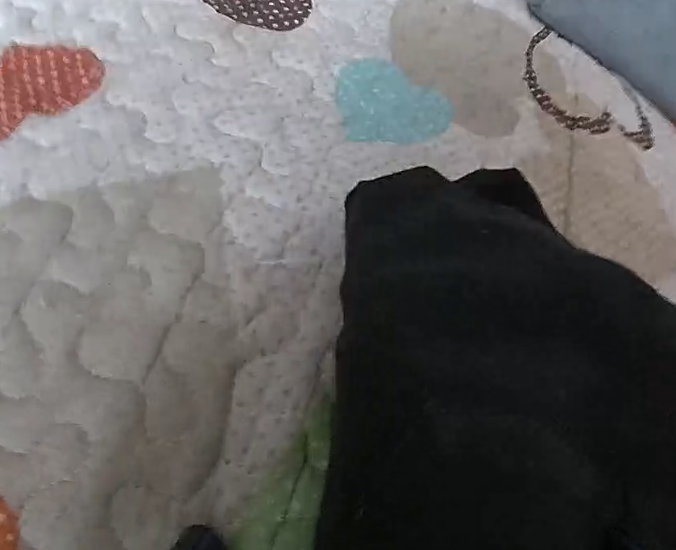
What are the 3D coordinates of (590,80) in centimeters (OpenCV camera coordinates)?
(15.3, -13.5, 27.5)

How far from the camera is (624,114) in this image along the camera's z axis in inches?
10.64

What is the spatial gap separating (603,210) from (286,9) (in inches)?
6.99

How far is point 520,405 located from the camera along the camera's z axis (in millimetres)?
91

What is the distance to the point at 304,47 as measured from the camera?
0.206 meters

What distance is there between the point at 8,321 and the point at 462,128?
0.185 meters

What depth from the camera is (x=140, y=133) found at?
0.160 metres

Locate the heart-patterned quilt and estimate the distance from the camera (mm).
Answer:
[46,298], 123 mm

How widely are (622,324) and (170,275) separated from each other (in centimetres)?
12.3

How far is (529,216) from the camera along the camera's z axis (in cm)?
13.7

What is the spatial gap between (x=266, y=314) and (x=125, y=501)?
63 millimetres

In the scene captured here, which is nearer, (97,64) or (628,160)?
(97,64)

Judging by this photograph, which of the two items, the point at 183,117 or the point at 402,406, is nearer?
the point at 402,406

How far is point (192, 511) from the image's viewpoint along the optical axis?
4.17 inches

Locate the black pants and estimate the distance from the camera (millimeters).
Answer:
[528, 493], 79 millimeters

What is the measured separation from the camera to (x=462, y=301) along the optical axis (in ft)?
0.339

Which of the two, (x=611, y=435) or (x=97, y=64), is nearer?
(x=611, y=435)

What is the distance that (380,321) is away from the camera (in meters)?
0.101

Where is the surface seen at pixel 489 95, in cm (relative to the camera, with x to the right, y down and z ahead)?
(7.0, -9.2, 22.8)
